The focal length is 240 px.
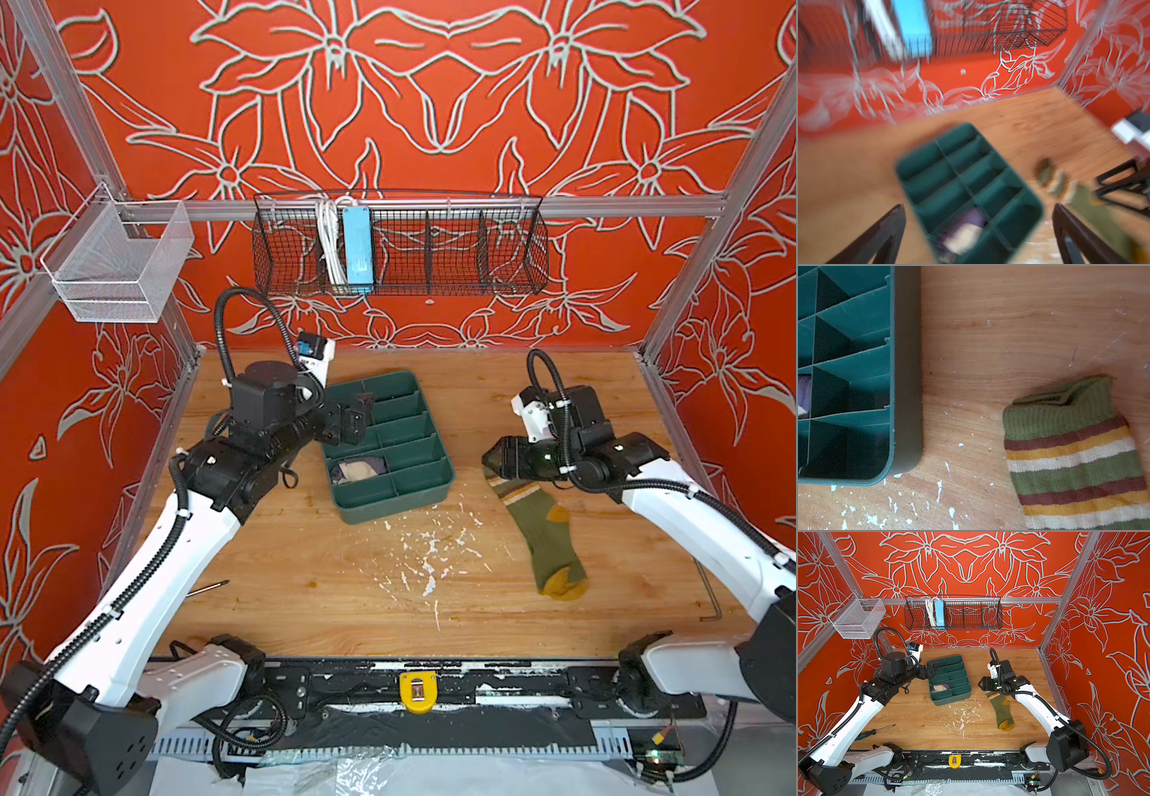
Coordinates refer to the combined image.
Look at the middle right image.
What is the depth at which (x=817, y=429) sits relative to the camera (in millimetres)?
236

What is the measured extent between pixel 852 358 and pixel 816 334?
65mm

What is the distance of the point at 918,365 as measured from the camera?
273mm

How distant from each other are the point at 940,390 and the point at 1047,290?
13.6 cm

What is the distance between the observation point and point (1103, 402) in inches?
8.73

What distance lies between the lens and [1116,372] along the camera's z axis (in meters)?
0.251

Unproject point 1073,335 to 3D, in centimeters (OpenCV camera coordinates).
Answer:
(8.4, -5.1, 26.4)

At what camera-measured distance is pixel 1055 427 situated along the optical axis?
0.232 meters

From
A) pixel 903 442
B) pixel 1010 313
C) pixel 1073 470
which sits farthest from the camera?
pixel 1010 313

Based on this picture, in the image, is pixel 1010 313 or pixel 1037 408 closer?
pixel 1037 408

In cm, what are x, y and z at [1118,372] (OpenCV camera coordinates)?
(11.3, -1.8, 25.1)

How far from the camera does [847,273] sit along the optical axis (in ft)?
0.943

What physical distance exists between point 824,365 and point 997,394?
191 millimetres

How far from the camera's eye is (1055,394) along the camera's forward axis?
0.229 m

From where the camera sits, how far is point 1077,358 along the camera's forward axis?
0.259 m

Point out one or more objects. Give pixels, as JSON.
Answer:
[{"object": "green tray", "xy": [907, 365]}]

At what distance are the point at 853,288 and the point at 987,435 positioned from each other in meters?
0.249

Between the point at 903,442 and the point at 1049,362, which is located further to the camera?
the point at 1049,362
